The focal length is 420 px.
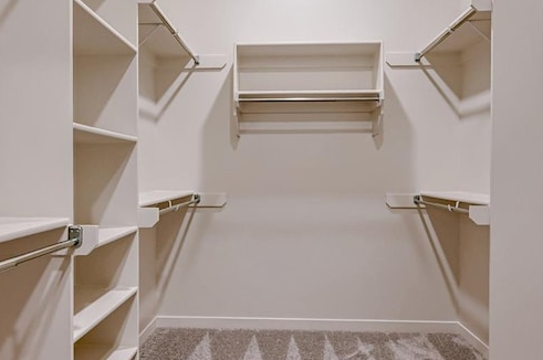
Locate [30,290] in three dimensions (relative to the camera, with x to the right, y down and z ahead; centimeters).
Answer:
(-71, 33, 120)

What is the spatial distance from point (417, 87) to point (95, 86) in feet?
6.86

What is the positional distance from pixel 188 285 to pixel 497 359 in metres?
1.84

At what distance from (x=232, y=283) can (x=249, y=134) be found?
1041 millimetres

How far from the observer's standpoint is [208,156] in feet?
9.54

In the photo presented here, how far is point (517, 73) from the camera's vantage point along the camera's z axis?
1947 millimetres

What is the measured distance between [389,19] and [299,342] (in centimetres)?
221

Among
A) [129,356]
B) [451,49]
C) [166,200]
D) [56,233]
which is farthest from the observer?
[451,49]

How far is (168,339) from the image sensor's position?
2652 millimetres

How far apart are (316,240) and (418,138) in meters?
0.97

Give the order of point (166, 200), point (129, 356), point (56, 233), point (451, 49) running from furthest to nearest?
point (451, 49) → point (166, 200) → point (129, 356) → point (56, 233)

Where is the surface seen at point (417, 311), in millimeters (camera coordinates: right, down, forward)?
(972, 886, 2907)

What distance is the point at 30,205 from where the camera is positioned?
4.01 feet

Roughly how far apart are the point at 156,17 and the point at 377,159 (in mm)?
1678

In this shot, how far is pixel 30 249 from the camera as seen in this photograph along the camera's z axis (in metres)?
1.20

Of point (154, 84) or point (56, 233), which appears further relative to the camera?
point (154, 84)

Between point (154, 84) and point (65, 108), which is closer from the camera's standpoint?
point (65, 108)

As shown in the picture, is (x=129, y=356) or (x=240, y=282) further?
(x=240, y=282)

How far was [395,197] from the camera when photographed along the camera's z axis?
2.90 meters

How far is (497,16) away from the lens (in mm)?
1950

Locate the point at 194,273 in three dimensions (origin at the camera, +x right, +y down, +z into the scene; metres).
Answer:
(-0.54, 0.65, 2.91)

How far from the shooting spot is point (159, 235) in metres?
2.88

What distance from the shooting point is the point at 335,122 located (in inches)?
115
